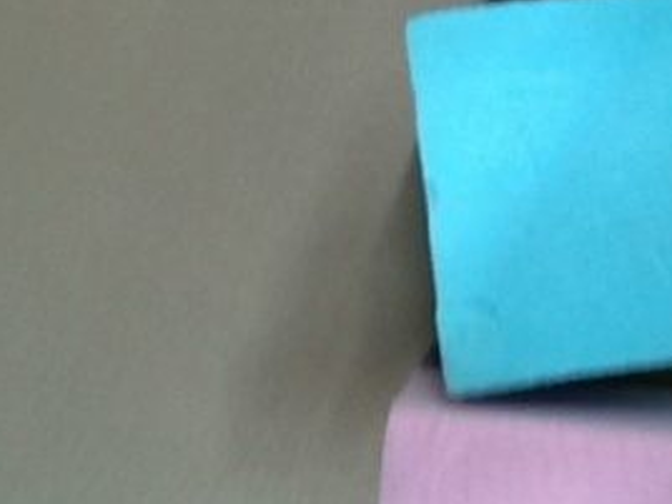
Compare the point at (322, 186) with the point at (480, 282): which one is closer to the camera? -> The point at (480, 282).
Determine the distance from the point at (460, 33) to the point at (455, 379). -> 5.6 cm.
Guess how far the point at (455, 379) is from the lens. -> 15.6 cm.
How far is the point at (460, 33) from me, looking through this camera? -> 15.6 cm.
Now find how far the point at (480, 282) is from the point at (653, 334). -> 2.9 cm.
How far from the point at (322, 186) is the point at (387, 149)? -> 1.7 cm.
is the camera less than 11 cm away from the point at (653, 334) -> No.
